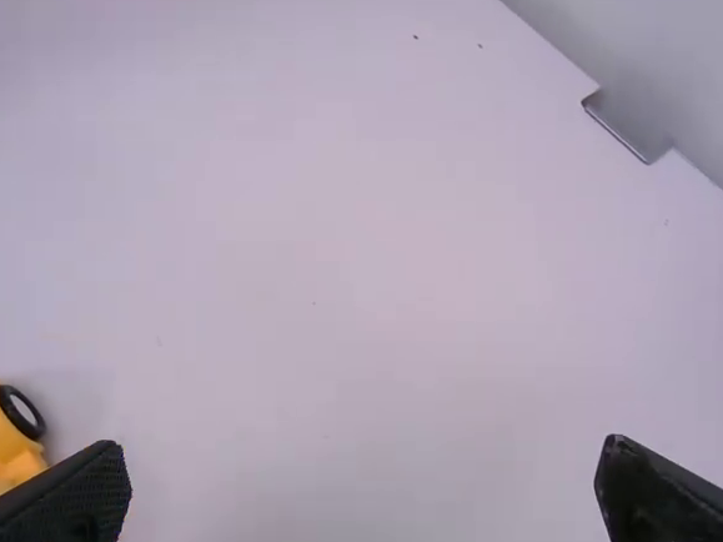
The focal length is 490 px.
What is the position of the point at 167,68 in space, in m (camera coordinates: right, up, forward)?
(-0.122, 0.128, 0.311)

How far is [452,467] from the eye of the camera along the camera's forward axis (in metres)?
0.227

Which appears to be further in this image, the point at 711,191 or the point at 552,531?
the point at 711,191

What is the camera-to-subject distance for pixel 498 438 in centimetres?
23.6

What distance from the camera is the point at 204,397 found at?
8.87 inches

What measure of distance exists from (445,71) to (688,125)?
0.582 ft

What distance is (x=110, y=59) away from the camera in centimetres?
30.7

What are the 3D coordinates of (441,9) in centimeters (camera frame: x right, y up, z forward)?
(6.0, 19.8, 37.6)

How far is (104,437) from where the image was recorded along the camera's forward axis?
0.695 feet

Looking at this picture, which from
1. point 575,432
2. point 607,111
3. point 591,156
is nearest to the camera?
point 575,432

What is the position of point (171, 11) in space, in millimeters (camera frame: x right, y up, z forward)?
(-129, 176, 334)

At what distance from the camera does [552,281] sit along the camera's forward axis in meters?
0.281

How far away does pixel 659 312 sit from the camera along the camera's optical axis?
282 millimetres

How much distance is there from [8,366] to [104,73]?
0.185m

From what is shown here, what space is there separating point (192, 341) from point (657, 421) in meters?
0.241

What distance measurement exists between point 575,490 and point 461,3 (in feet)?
1.141

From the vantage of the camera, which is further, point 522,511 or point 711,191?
point 711,191

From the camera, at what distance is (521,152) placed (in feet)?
1.054

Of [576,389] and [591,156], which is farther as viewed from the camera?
[591,156]

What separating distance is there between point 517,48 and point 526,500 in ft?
1.021

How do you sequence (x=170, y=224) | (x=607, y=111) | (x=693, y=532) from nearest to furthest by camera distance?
(x=693, y=532) < (x=170, y=224) < (x=607, y=111)

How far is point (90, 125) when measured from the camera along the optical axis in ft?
0.931

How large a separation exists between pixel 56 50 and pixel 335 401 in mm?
277
